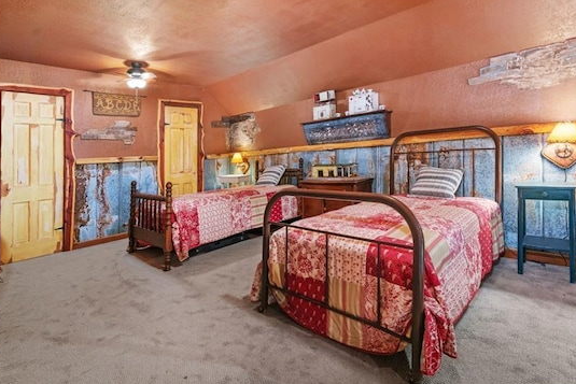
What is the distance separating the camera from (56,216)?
419cm

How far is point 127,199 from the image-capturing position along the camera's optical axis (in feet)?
16.0

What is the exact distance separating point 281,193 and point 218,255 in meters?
1.94

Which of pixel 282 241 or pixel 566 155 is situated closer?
pixel 282 241

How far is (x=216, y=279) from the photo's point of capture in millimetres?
2904

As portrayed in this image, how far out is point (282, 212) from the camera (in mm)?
4394

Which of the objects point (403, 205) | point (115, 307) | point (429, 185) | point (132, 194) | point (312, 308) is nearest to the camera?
point (403, 205)

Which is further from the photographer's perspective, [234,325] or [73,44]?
[73,44]

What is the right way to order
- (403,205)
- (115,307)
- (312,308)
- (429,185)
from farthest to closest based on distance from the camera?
(429,185), (115,307), (312,308), (403,205)

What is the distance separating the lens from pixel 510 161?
3.09 m

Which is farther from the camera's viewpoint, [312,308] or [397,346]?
[312,308]

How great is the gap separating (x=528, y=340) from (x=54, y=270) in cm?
426

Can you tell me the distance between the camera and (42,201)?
4.10 meters

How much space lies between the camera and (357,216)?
2.33 m

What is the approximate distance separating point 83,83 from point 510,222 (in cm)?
580

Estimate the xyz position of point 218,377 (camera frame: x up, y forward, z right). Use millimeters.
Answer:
(-932, 1583, -352)

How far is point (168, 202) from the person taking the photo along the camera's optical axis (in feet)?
10.6

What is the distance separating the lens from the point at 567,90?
274 centimetres

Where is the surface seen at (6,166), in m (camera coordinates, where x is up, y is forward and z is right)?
(0.33, 3.79, -3.48)

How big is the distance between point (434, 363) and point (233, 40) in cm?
361

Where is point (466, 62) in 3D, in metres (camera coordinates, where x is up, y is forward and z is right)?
(1.45, 3.25, 2.00)

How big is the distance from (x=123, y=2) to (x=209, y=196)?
2.16 meters

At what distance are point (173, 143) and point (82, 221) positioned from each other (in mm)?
1876
